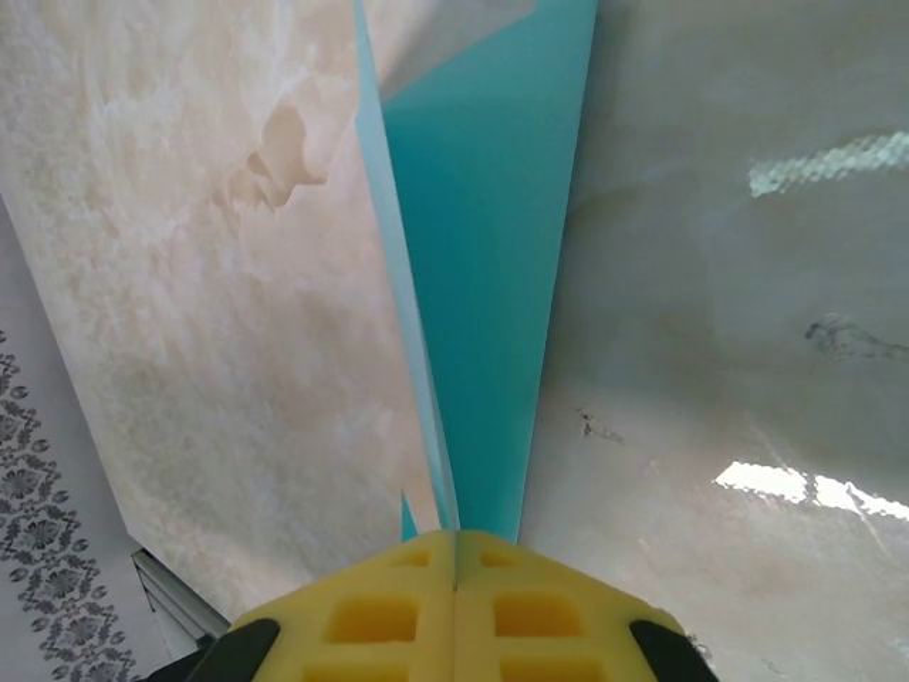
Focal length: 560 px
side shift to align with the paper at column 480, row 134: Right by 0.5 cm
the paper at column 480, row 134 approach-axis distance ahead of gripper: 5.7 cm
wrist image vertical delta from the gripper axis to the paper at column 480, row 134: Up by 6.2 cm
